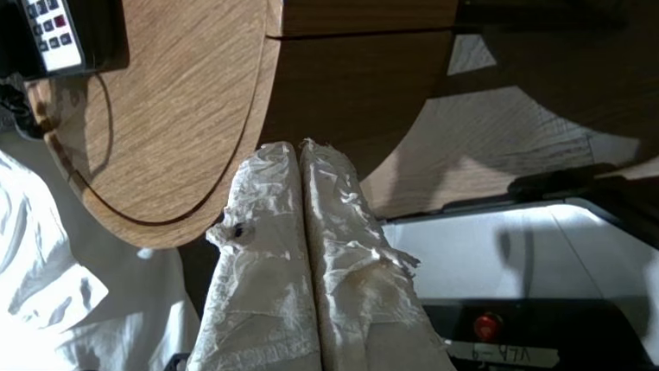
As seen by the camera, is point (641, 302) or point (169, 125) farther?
point (641, 302)

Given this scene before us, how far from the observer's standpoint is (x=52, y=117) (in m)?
0.506

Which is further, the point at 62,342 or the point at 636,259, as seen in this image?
the point at 62,342

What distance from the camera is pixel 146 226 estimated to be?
425 millimetres

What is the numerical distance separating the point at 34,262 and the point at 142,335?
0.217m

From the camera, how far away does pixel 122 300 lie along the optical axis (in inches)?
32.94

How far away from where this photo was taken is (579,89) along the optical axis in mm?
789

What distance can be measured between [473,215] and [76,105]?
418mm

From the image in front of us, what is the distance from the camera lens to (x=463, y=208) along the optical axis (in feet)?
2.068

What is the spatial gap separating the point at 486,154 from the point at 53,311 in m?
0.686

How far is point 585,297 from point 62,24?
51.3 cm

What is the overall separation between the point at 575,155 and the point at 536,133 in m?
0.059

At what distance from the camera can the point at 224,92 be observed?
1.041 ft

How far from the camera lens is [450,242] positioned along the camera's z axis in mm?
644

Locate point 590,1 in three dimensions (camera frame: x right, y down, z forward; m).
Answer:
(0.325, -0.233, 0.759)

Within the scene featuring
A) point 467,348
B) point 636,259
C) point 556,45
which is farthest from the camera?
point 556,45

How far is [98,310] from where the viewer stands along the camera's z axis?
0.807m

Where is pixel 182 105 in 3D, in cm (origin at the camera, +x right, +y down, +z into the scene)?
(-9.6, -5.2, 35.2)

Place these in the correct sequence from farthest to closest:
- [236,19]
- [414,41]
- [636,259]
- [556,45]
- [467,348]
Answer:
1. [556,45]
2. [467,348]
3. [636,259]
4. [414,41]
5. [236,19]

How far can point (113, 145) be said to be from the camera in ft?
1.433

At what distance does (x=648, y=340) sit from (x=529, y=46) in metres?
0.439

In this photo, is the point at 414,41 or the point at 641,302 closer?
the point at 414,41

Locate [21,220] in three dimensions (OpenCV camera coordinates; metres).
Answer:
(-0.445, 0.050, 0.746)
